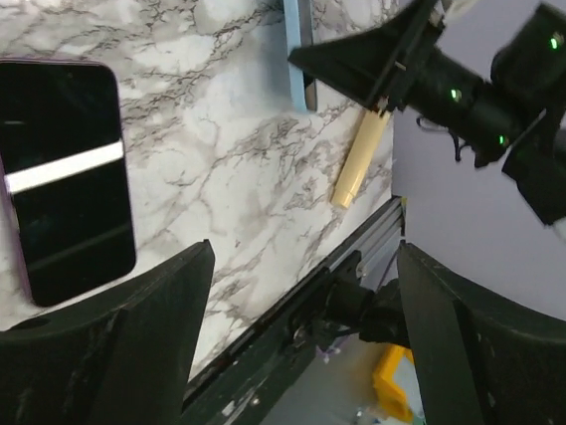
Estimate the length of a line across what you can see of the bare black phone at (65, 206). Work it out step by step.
Real size: about 14.5 cm
Opposite edges: (49, 60), (76, 296)
Size in pixels = sqrt((76 - 49)^2 + (296 - 60)^2) = 238 px
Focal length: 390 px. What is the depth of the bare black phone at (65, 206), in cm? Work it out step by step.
Depth = focal length * real size / size in pixels = 390 * 14.5 / 238 = 23.8 cm
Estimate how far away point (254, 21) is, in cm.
35.3
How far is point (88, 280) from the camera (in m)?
0.257
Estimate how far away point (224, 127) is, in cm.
34.8
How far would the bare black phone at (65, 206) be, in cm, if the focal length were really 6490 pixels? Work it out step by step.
Depth = focal length * real size / size in pixels = 6490 * 14.5 / 238 = 395.4 cm
